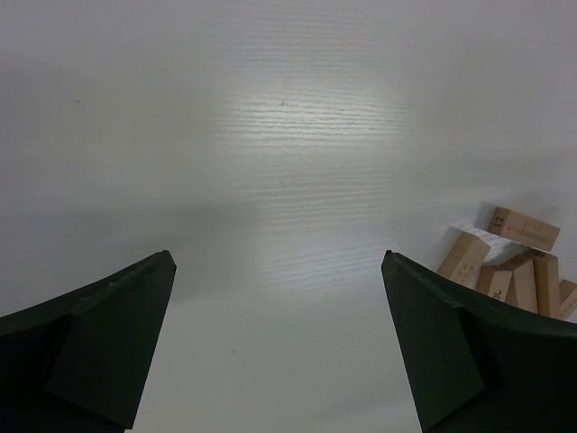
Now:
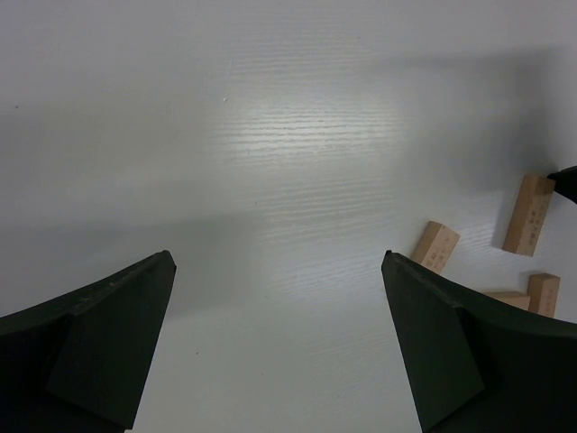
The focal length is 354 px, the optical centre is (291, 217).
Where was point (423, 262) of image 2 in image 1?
[454, 272]
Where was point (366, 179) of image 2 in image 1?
[408, 189]
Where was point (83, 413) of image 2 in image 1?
on the gripper
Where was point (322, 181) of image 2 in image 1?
[366, 189]
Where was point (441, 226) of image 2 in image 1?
[474, 238]
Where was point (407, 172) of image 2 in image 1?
[446, 183]
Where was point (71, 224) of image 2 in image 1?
[123, 223]
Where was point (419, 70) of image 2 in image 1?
[468, 82]
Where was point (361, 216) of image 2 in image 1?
[399, 224]
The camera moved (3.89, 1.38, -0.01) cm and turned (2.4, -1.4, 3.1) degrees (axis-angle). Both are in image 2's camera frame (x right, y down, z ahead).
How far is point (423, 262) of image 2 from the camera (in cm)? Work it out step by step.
In image 1: (454, 272)
Lens distortion: small
With the camera's turn undone = (454, 272) rotated by (-2.4, 1.4, -3.1) degrees = (469, 279)
Parallax in x = 469 - 423 = 46 px
Pixels from centre = 469 - 291 = 178 px
Depth = (focal length · move right - pixels from centre · move ahead) / parallax = (354 · 3.89 - 178 · (-0.01)) / 46 = (1377.06 - (-1.78)) / 46 = 1378.84 / 46 = 30.0 cm
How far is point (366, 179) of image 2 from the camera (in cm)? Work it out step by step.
In image 1: (408, 189)
Lens distortion: small
With the camera's turn undone = (408, 189) rotated by (-2.4, 1.4, -3.1) degrees = (416, 197)
Parallax in x = 416 - 366 = 50 px
Pixels from centre = 416 - 291 = 125 px
Depth = (focal length · move right - pixels from centre · move ahead) / parallax = (354 · 3.89 - 125 · (-0.01)) / 50 = (1377.06 - (-1.25)) / 50 = 1378.31 / 50 = 27.6 cm
